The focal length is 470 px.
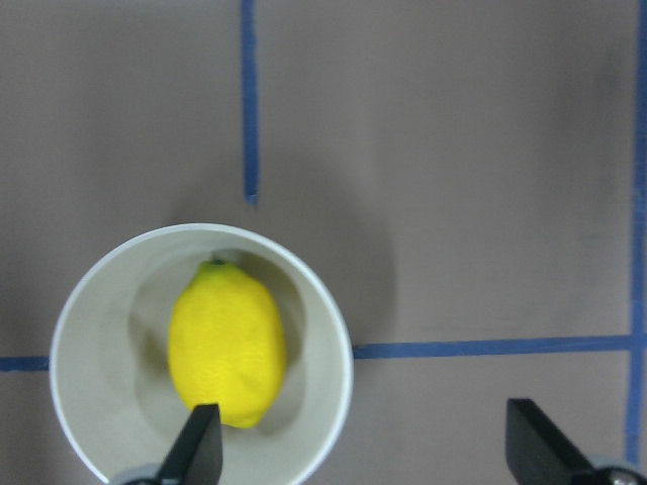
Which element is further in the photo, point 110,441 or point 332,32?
point 332,32

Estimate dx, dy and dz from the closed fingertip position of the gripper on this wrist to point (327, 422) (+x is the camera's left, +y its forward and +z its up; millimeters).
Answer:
(11, 81, -35)

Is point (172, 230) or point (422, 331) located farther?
point (422, 331)

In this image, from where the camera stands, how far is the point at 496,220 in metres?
0.297

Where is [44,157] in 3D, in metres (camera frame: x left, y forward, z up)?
(0.179, 0.300, 0.055)

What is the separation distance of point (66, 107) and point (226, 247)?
0.142m

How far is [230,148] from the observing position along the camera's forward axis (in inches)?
11.69

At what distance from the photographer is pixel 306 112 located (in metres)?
0.294

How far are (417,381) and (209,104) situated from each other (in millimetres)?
221

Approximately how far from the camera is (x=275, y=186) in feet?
0.979

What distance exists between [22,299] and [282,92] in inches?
8.54

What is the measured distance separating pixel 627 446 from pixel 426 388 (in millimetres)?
139

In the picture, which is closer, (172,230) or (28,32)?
(172,230)

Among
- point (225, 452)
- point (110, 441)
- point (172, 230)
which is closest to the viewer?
point (172, 230)

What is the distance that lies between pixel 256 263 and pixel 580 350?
0.215 m

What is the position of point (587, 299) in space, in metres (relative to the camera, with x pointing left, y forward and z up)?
(-0.167, 0.300, -0.036)

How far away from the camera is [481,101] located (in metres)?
0.291

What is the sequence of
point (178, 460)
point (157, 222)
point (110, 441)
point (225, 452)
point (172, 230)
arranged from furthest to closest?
1. point (157, 222)
2. point (225, 452)
3. point (110, 441)
4. point (172, 230)
5. point (178, 460)

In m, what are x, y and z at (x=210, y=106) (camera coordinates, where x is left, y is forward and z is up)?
(0.072, 0.295, 0.085)

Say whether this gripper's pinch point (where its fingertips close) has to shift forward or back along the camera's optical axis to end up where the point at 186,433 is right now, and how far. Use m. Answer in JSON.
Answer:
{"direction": "back", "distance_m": 0.033}

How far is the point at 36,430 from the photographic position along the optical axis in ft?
1.035

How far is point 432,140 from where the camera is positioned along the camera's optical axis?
29.4 centimetres

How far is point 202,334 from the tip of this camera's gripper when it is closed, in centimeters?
11.4

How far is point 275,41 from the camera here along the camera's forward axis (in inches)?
11.45

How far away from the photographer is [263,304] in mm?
257

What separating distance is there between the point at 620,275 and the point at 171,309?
0.941ft

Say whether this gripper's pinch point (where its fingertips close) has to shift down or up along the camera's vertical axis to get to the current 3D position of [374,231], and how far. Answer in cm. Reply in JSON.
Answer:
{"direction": "up", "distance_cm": 6.4}
